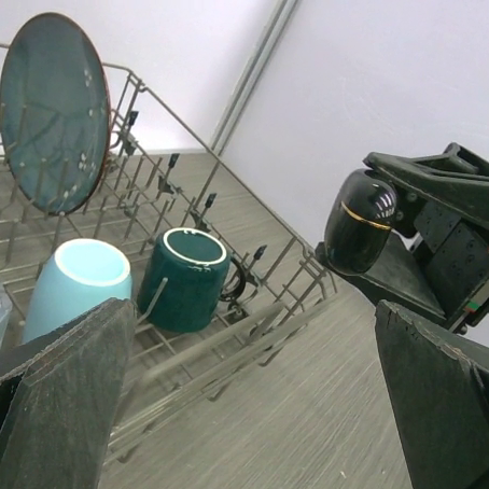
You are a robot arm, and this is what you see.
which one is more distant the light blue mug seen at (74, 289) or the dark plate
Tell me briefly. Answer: Farther: the dark plate
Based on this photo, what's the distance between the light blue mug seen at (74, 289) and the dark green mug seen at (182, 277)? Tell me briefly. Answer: roughly 12.2 cm
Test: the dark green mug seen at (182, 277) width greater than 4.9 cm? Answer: yes
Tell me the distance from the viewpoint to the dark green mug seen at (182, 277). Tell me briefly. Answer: 41.6 cm, roughly.
